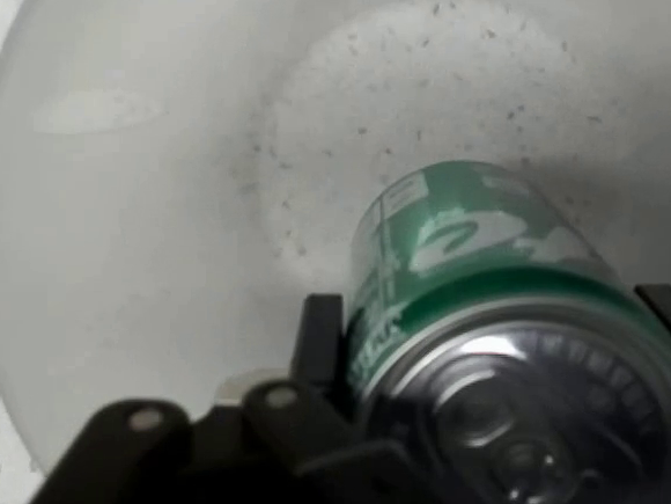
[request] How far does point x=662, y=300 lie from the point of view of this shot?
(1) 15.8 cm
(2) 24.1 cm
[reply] (1) 15.8 cm
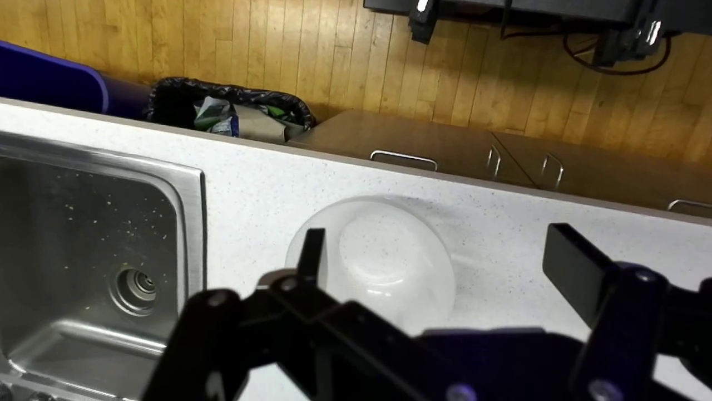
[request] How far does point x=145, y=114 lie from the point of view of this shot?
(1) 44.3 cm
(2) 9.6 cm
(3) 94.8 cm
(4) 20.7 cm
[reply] (3) 94.8 cm
